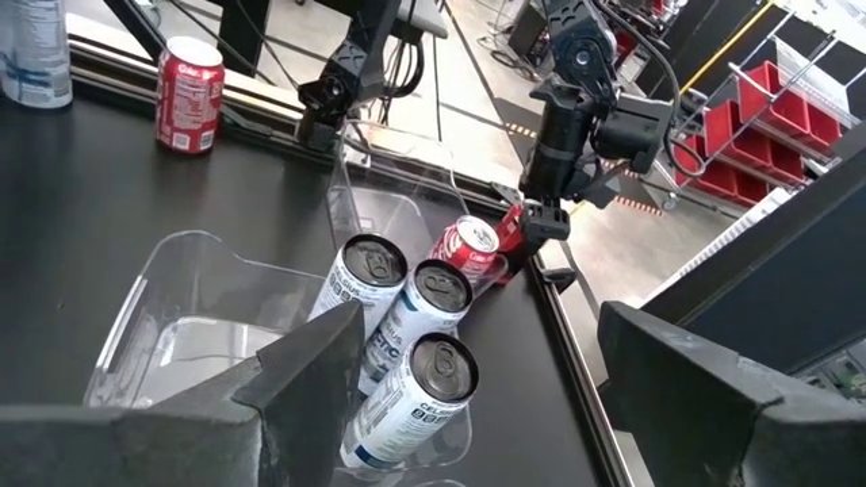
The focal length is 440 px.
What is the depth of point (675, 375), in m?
0.076
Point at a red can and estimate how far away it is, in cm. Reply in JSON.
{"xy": [191, 81], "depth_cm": 47.5}
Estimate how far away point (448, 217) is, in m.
0.716
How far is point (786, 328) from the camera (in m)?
1.264
